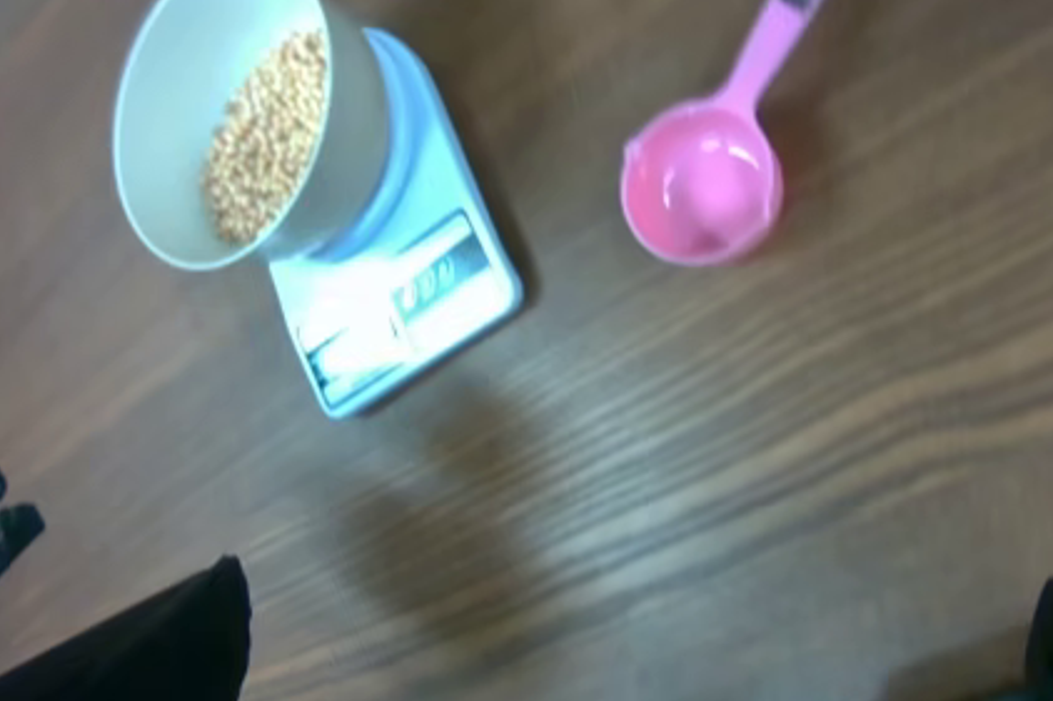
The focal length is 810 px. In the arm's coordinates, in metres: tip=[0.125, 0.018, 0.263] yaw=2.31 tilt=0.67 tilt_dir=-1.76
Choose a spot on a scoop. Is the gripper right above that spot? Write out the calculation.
Scoop: at (702, 175)
Spot straight below the gripper: (919, 453)
Error right in the image ≈ -0.092 m
Error up in the image ≈ 0.125 m
Image right, in the arm's axes = (cos(yaw), sin(yaw)) = (cos(2.31), sin(2.31)) = (-0.674, 0.739)
Image up, in the arm's axes = (-sin(yaw), cos(yaw)) = (-0.739, -0.674)
Move = error right × image right + error up × image up = -0.092 × (-0.674, 0.739) + 0.125 × (-0.739, -0.674) = (-0.030, -0.152) m
Target = tip + move = (0.125, 0.018) + (-0.030, -0.152) = (0.095, -0.134) m
Distance to move = √((-0.030)² + (-0.152)²) = 0.155 m
Lined up (within 0.02 m)? 0.155 ≥ 0.02, so no
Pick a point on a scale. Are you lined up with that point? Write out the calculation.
Scale: at (407, 288)
Spot straight below the gripper: (919, 453)
Error right in the image ≈ -0.270 m
Error up in the image ≈ 0.081 m
Image right, in the arm's axes = (cos(yaw), sin(yaw)) = (cos(2.31), sin(2.31)) = (-0.674, 0.739)
Image up, in the arm's axes = (-sin(yaw), cos(yaw)) = (-0.739, -0.674)
Move = error right × image right + error up × image up = -0.270 × (-0.674, 0.739) + 0.081 × (-0.739, -0.674) = (0.122, -0.254) m
Target = tip + move = (0.125, 0.018) + (0.122, -0.254) = (0.247, -0.236) m
Distance to move = √(0.122² + (-0.254)²) = 0.282 m
Lined up (within 0.02 m)? 0.282 ≥ 0.02, so no
